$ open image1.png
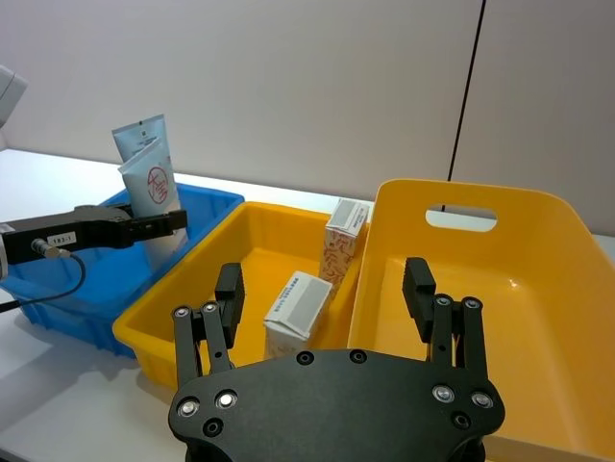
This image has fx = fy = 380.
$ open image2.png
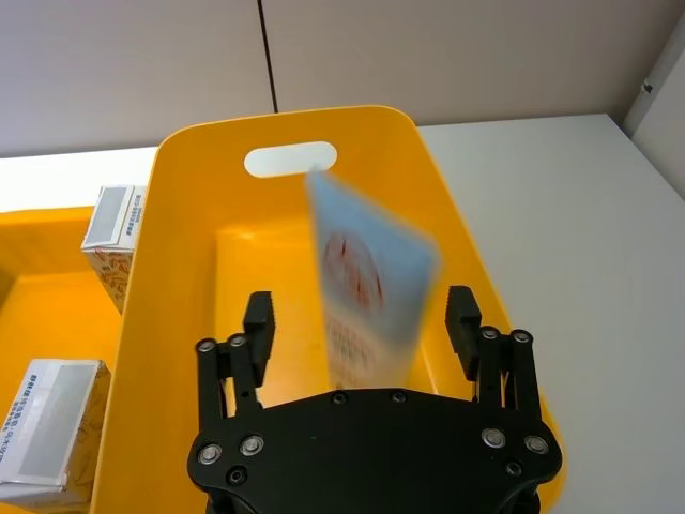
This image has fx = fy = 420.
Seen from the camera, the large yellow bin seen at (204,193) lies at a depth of 0.354 m.
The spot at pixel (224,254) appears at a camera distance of 0.384 m.
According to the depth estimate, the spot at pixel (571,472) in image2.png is 0.266 m from the camera.
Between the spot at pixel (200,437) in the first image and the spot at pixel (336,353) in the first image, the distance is 0.046 m.
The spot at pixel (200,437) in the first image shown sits 0.100 m from the camera.
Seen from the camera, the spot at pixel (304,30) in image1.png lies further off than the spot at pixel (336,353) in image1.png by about 0.386 m.
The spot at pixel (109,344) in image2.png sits 0.332 m from the camera.
